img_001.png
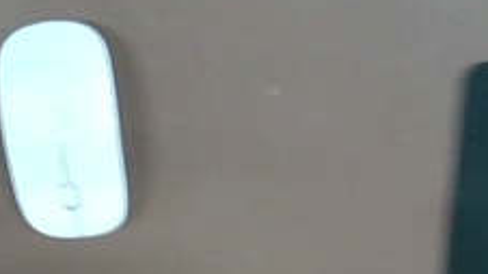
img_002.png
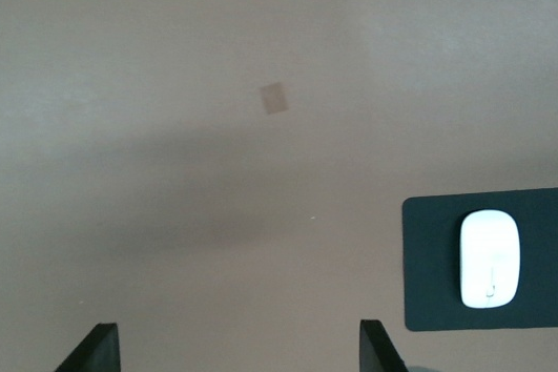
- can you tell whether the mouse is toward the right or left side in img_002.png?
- Right
